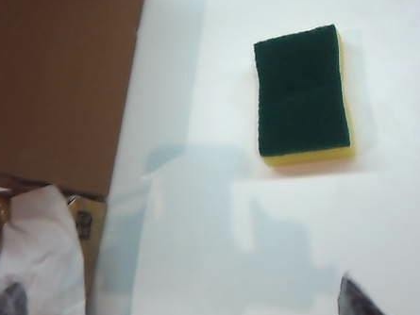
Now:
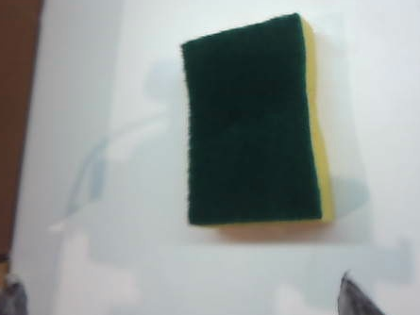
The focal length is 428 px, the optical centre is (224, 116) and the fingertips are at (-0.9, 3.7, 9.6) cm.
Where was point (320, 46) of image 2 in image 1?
[346, 49]
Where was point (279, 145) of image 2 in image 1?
[322, 104]
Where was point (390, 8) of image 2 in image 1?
[391, 26]
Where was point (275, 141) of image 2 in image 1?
[319, 102]
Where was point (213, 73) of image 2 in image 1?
[276, 61]
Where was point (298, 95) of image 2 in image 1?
[334, 75]
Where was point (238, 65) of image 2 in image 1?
[293, 56]
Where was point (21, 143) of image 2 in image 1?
[120, 118]
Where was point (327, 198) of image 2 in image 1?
[352, 137]
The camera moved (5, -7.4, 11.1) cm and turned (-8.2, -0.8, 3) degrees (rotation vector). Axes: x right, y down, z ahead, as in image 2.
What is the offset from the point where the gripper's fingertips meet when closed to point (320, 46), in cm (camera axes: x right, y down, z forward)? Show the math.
Same point in image 1: (346, 49)
Lens distortion: small
Without the rotation = (346, 49) rotated by (8.2, 0.8, -3) degrees = (351, -23)
Parallax in y = -23 - 46 = -69 px
Pixels from centre = -23 - 116 = -139 px
Depth = (focal length * move down - pixels from centre * move ahead) / parallax = (428 * (-7.4) - (-139) * 11.1) / (-69) = (-3167.2 - (-1542.9)) / (-69) = -1624.3 / (-69) = 23.5 cm
Right of the camera = (x - centre x) * depth / focal length = (320 - 224) * 23.5 / 428 = 5.3 cm
Down from the camera = (y - centre y) * depth / focal length = (46 - 116) * 23.5 / 428 = -3.8 cm
From the fingertips = (right, down, depth) - fingertips = (5.3, -3.8, 23.5) - (-0.9, 3.7, 9.6) = (6.2, -7.5, 13.9) cm
Would the fingertips close on that exact spot? no
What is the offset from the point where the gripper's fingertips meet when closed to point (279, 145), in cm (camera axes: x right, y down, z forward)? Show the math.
Same point in image 1: (322, 104)
Lens distortion: small
Without the rotation = (322, 104) rotated by (8.2, 0.8, -3) degrees = (327, 36)
Parallax in y = 36 - 145 = -109 px
Pixels from centre = 36 - 116 = -80 px
Depth = (focal length * move down - pixels from centre * move ahead) / parallax = (428 * (-7.4) - (-80) * 11.1) / (-109) = (-3167.2 - (-888)) / (-109) = -2279.2 / (-109) = 20.9 cm
Right of the camera = (x - centre x) * depth / focal length = (279 - 224) * 20.9 / 428 = 2.7 cm
Down from the camera = (y - centre y) * depth / focal length = (145 - 116) * 20.9 / 428 = 1.4 cm
From the fingertips = (right, down, depth) - fingertips = (2.7, 1.4, 20.9) - (-0.9, 3.7, 9.6) = (3.6, -2.3, 11.3) cm
Would the fingertips close on that exact spot? no
